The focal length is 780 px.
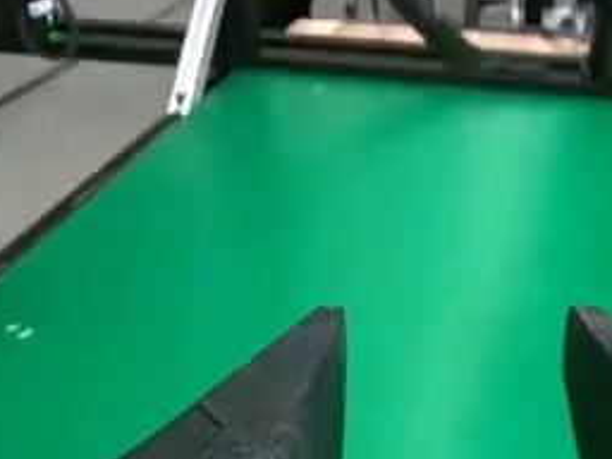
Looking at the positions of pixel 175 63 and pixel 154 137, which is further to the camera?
pixel 175 63

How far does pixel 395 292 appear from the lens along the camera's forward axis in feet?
1.43

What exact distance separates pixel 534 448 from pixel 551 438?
0.034 feet

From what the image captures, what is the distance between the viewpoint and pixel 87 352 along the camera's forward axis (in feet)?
1.33

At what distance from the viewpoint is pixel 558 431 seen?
33.6 centimetres

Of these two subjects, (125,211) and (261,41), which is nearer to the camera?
(125,211)

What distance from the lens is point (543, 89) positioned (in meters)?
0.69

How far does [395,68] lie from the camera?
731mm

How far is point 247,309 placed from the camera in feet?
1.41

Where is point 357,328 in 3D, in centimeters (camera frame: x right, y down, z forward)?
(2.8, 5.2, 41.0)

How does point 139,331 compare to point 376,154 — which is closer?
point 139,331

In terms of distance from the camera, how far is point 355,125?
2.114 ft

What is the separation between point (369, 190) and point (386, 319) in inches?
5.93

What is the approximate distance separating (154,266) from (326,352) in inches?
15.56

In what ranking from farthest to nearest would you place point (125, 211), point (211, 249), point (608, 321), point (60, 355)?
1. point (125, 211)
2. point (211, 249)
3. point (60, 355)
4. point (608, 321)

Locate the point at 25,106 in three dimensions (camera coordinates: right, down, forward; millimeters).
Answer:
(-985, -438, 2885)

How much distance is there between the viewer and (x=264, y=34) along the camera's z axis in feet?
2.59

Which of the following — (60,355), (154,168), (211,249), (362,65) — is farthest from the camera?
(362,65)

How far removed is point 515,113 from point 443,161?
121 mm

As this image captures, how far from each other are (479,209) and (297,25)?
0.42 meters

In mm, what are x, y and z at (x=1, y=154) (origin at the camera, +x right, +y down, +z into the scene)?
(-940, -235, 2546)

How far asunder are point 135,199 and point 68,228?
52 mm

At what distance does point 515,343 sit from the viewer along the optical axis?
391 mm
